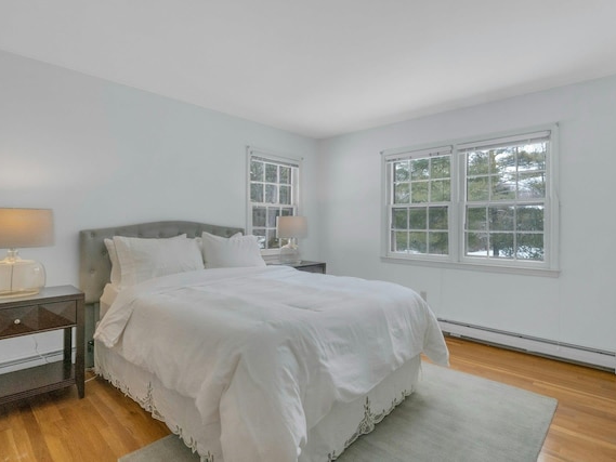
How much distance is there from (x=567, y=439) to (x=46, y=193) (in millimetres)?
3958

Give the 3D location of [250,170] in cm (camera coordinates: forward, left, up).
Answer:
(432, 70, 74)

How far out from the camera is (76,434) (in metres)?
2.03

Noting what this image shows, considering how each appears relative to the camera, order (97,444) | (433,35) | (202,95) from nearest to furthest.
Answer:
(97,444) < (433,35) < (202,95)

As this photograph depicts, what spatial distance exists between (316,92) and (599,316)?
321cm

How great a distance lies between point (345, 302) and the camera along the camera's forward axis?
6.85 feet

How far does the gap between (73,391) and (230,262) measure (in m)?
1.47

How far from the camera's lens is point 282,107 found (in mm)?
3821

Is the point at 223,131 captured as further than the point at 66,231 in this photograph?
Yes

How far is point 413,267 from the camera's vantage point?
4174 millimetres

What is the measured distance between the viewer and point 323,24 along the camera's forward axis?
89.1 inches

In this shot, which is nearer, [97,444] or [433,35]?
[97,444]

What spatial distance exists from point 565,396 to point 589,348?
2.63 ft

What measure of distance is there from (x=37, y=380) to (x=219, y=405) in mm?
1721

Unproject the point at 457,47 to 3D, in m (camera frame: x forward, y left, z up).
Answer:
(2.50, -1.08, 1.32)

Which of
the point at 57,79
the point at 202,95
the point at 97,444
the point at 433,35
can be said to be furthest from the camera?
the point at 202,95

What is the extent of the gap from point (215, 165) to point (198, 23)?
1.82 m

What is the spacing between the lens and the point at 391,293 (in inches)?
92.3

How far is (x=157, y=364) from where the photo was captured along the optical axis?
1.92 metres

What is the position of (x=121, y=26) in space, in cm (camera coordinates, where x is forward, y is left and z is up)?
(232, 121, 133)

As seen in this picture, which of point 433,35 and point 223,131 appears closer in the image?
point 433,35

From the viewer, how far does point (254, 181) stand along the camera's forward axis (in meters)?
4.40

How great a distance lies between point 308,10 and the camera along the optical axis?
2.13 meters
